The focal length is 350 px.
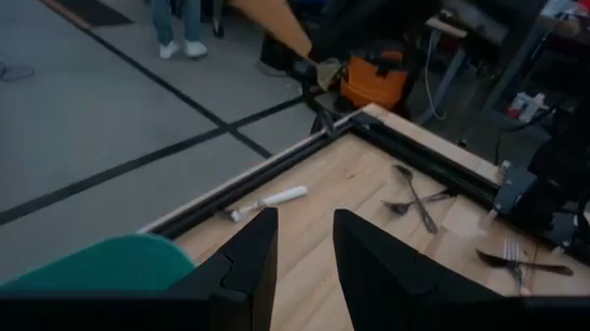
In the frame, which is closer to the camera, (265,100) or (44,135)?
(44,135)

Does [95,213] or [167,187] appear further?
[167,187]

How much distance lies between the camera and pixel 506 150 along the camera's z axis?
107.29 inches

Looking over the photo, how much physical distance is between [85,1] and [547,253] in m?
4.247

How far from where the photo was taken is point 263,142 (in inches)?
85.80

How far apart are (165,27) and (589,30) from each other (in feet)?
9.228

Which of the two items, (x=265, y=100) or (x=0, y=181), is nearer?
(x=0, y=181)

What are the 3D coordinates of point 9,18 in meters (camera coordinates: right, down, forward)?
(-2.353, -1.211, 2.739)

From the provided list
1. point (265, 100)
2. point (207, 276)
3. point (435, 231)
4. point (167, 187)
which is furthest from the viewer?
point (265, 100)

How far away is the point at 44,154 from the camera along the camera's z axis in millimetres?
1645

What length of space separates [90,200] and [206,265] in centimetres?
168.0

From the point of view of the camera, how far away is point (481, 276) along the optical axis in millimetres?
510

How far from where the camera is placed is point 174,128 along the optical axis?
207.3cm

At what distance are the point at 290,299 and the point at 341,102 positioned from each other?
2529 millimetres

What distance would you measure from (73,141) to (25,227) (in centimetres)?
60.3

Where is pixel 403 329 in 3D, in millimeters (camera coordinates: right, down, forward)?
(19, 29, 62)

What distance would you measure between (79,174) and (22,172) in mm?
238

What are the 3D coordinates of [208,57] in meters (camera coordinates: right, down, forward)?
(-0.764, -0.950, 3.032)

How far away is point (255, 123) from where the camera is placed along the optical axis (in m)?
2.338

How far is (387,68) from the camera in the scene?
2559 millimetres

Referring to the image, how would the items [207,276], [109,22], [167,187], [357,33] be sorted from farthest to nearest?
[109,22], [167,187], [357,33], [207,276]

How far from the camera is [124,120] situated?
6.612 ft

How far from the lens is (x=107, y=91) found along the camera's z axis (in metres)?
2.226
